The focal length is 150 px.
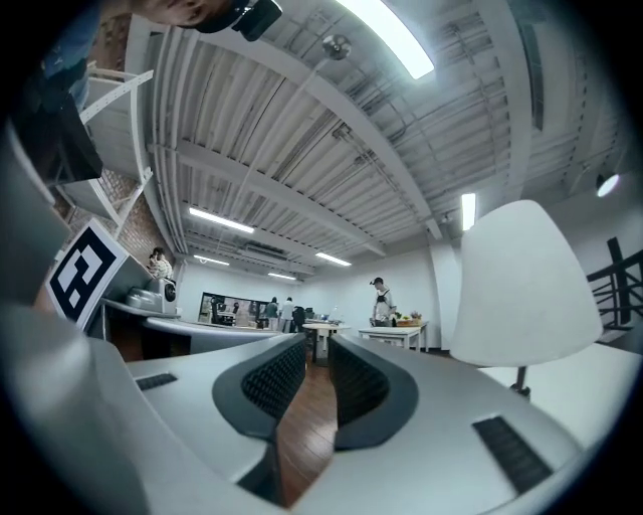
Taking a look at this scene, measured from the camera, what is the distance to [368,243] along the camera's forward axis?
11.465 feet

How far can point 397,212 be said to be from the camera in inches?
108.90

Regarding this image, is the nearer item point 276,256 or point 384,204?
point 384,204

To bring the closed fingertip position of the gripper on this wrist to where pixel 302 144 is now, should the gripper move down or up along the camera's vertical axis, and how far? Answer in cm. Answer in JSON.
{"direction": "up", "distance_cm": 144.8}

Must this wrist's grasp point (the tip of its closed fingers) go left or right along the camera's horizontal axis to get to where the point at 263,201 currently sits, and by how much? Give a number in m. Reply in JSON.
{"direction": "left", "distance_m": 1.052}

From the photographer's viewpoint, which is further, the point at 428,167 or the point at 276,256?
the point at 276,256

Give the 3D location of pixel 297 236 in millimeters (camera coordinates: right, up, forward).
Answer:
(-597, 517, 3847)

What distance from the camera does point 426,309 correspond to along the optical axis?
9.493ft

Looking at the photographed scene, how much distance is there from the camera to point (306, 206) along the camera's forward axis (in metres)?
2.46

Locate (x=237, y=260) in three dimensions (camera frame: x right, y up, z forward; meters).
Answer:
(-2.701, -0.100, 4.541)

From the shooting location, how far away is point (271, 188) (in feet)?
6.80

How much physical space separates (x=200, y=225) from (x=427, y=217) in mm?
4992

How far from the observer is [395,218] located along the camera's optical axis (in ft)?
9.71

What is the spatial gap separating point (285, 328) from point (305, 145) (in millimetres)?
4908

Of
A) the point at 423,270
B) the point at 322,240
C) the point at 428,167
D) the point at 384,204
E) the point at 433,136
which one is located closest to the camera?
the point at 433,136

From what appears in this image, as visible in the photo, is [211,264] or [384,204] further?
[211,264]

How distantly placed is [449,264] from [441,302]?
32.21 inches

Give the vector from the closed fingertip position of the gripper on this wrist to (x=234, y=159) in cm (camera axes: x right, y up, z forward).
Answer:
(-121.3, 143.0, 164.5)

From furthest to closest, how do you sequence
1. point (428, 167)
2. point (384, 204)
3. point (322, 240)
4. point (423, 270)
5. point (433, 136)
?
point (322, 240) → point (423, 270) → point (384, 204) → point (428, 167) → point (433, 136)

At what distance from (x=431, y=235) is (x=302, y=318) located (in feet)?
11.69

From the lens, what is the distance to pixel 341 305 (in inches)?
181.91

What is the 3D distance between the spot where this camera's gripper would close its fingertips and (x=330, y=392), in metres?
1.97

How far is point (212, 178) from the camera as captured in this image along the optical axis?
2.00 meters

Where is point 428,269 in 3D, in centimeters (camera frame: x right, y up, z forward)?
(249.2, -28.1, 307.9)

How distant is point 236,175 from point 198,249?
354.7 centimetres

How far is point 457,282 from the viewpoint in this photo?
2.43 meters

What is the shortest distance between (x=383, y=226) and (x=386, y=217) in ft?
1.12
